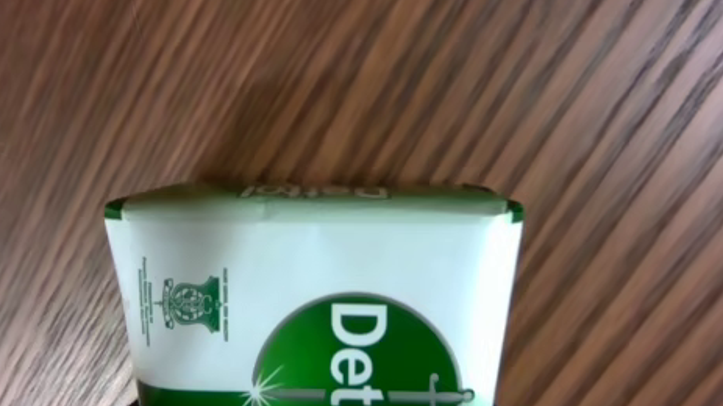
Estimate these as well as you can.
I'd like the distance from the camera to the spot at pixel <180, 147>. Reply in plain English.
Seen from the camera, the spot at pixel <180, 147> lies at a depth of 9.0 centimeters.

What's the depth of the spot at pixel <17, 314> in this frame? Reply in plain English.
The spot at pixel <17, 314> sits 9.8 centimeters from the camera.

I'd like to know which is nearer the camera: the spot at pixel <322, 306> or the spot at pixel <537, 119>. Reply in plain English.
Between the spot at pixel <322, 306> and the spot at pixel <537, 119>, the one that comes first in depth is the spot at pixel <322, 306>.

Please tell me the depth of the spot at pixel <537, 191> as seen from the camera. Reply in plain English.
From the lens, the spot at pixel <537, 191> is about 9.0 centimeters away.

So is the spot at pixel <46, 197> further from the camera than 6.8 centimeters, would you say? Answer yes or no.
yes

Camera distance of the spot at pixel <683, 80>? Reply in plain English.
In this image, the depth of the spot at pixel <683, 80> is roughly 8.6 centimeters.

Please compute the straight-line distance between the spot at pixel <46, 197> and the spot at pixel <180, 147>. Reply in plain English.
The distance separating the spot at pixel <46, 197> and the spot at pixel <180, 147> is roughly 2.9 centimeters.

